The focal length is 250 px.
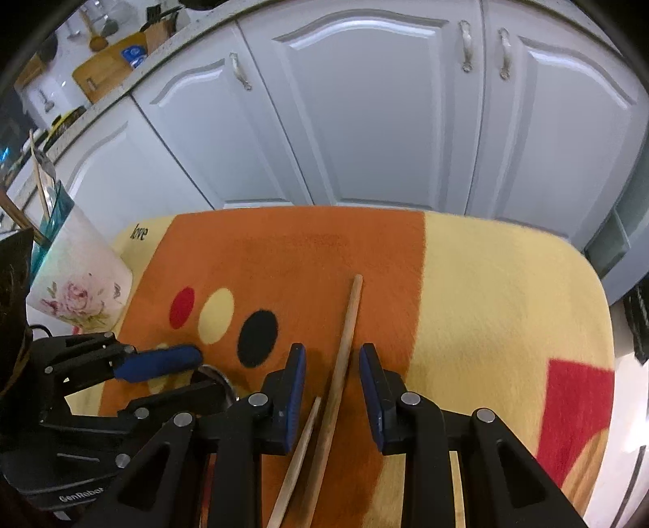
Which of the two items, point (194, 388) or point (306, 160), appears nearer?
point (194, 388)

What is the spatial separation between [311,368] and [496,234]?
0.14 m

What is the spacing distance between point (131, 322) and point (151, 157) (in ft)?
2.31

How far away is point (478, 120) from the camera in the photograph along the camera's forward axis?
0.34 m

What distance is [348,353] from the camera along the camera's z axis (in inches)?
5.06

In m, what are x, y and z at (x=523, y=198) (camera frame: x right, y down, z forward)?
(0.484, -0.223, 0.443)

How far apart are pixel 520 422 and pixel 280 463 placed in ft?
0.42

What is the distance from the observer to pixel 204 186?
791 millimetres

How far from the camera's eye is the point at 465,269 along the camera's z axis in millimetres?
133

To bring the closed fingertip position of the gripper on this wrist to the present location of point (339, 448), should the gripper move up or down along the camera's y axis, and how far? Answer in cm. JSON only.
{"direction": "down", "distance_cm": 4.3}

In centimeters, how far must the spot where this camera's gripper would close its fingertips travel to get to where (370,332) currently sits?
2.6

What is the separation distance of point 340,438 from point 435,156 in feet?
1.83

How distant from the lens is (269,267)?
0.17m

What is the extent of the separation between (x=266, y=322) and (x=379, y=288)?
0.07 metres

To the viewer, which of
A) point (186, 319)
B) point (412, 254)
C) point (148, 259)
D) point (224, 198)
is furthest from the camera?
point (224, 198)

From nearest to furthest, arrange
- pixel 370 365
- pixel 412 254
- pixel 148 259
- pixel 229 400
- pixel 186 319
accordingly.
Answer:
pixel 370 365 < pixel 229 400 < pixel 412 254 < pixel 186 319 < pixel 148 259

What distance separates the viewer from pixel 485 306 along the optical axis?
120 mm

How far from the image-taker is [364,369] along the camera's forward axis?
105 mm

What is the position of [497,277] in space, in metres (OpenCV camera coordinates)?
(0.102, -0.007, 0.125)

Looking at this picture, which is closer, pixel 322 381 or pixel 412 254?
pixel 322 381

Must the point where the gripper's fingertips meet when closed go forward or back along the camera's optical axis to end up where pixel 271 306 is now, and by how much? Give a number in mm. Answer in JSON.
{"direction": "forward", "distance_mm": 27}

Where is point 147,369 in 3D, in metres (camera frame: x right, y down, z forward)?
(-0.106, 0.048, 0.115)

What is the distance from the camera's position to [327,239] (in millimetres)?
168

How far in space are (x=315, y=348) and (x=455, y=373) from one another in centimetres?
7.6

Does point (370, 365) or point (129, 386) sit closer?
point (370, 365)

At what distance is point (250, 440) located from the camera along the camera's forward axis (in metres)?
0.06

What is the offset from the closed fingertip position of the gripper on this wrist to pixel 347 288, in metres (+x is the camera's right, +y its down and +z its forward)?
(0.012, -0.036, 0.018)
